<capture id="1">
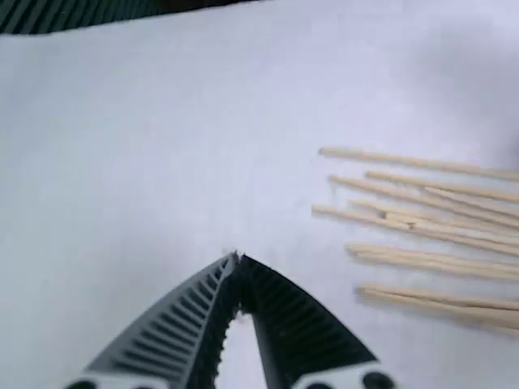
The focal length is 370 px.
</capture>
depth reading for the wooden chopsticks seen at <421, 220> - 24.7 cm.
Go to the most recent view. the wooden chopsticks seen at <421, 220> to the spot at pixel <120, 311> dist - 21.6 cm.
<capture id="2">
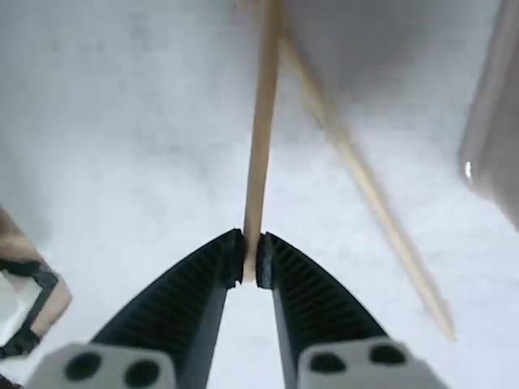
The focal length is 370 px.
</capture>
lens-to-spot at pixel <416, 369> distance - 7.4 cm.
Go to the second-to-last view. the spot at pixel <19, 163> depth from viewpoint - 33.1 cm.
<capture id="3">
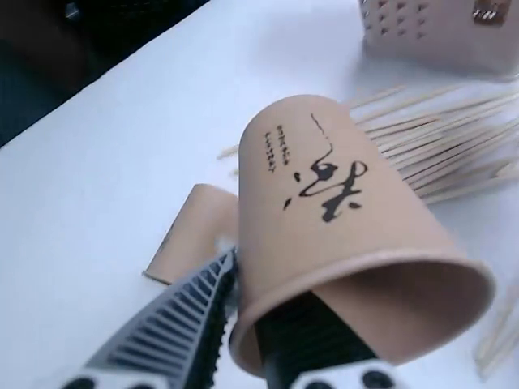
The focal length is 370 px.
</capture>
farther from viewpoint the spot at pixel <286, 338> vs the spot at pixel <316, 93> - The spot at pixel <316, 93>.
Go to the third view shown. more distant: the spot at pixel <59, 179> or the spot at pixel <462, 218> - The spot at pixel <59, 179>.
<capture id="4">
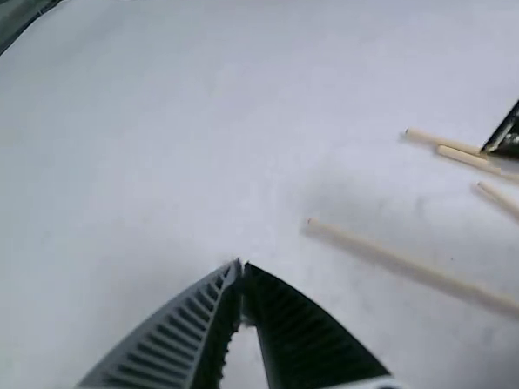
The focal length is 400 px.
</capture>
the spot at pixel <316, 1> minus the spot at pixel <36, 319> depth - 9.3 cm.
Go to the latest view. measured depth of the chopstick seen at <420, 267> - 19.3 cm.
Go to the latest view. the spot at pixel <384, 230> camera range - 20.5 cm.
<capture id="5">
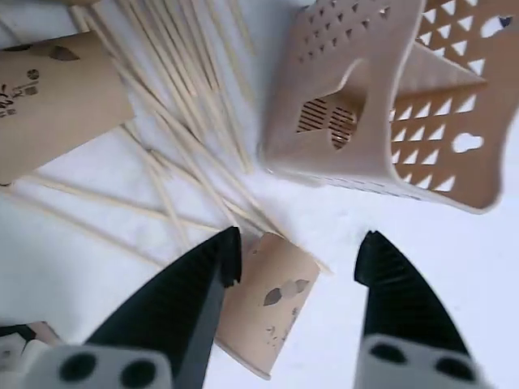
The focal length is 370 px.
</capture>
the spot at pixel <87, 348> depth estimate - 7.7 cm.
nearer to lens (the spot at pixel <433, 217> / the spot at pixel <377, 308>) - The spot at pixel <377, 308>.
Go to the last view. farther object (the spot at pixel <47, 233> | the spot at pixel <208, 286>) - The spot at pixel <47, 233>.
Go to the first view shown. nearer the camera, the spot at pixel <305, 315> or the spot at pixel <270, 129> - The spot at pixel <305, 315>.
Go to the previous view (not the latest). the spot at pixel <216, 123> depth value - 25.8 cm.
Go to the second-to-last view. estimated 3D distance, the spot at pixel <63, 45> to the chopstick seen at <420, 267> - 31.9 cm.
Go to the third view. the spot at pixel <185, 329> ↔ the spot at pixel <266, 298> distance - 2.2 cm.
